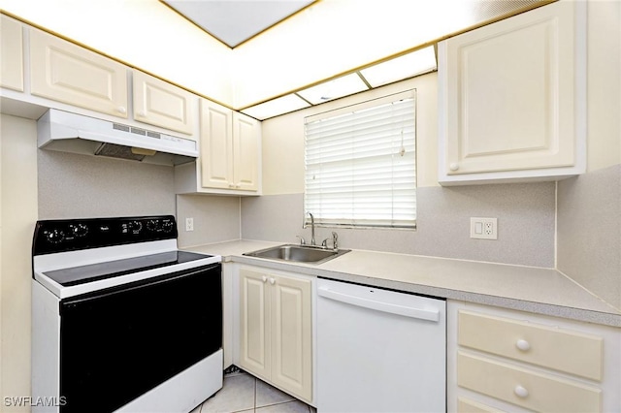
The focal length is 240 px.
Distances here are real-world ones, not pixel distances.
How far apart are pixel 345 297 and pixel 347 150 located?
1.19m

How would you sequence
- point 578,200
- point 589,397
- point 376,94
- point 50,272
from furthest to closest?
point 376,94 → point 50,272 → point 578,200 → point 589,397

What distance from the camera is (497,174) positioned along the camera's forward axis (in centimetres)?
113

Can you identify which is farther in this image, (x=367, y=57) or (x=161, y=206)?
(x=161, y=206)

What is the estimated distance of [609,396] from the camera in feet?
2.50

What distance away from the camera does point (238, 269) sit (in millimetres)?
1738

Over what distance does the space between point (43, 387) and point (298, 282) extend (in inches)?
52.6

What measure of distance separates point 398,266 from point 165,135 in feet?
5.61

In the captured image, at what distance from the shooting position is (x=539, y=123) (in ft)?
3.39

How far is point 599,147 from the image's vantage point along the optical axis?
2.92 ft

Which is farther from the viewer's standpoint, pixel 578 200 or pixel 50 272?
pixel 50 272

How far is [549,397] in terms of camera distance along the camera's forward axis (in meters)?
0.84

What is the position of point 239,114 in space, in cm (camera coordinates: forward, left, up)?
(218, 65, 83)

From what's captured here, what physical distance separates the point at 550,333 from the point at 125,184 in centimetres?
241

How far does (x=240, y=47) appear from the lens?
82.7 inches

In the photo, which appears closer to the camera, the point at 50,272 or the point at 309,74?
the point at 50,272

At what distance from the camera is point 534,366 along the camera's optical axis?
864mm

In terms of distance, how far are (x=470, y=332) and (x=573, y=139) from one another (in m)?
0.89

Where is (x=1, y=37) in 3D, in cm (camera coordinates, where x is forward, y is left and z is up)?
(104, 134, 73)

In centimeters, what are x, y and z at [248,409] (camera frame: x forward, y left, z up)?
(150, 39, -127)

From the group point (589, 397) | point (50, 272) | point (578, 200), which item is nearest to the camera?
point (589, 397)

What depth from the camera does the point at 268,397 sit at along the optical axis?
5.25ft

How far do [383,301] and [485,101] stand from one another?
1.06 metres
